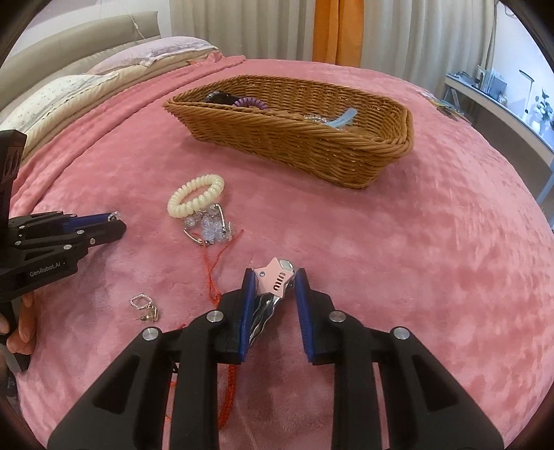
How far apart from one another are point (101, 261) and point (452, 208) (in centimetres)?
34.5

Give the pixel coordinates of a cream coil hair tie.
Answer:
(196, 199)

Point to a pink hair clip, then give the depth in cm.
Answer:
(275, 278), 11.7 cm

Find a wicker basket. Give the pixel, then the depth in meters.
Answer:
(311, 152), 0.170 meters

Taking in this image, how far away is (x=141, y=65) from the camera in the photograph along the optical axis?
0.543 m

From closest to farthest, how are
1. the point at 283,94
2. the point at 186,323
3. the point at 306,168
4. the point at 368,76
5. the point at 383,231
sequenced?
1. the point at 186,323
2. the point at 383,231
3. the point at 306,168
4. the point at 283,94
5. the point at 368,76

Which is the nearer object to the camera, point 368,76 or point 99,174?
point 99,174

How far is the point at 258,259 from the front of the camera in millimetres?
140

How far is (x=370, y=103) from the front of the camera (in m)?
0.243

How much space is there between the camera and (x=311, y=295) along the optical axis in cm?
9.6

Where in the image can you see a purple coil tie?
(249, 103)

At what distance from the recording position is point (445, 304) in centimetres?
10.9

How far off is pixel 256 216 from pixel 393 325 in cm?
12.5

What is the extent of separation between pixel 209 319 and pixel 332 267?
0.088m

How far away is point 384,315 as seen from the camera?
111 millimetres

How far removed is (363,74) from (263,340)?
1.118 m

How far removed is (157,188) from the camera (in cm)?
19.2

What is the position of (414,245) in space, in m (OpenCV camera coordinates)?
(0.111, 0.016, 0.145)

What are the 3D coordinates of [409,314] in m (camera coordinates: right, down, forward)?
(0.086, 0.058, 0.109)

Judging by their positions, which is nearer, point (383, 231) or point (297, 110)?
point (383, 231)

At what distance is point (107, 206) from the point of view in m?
0.177
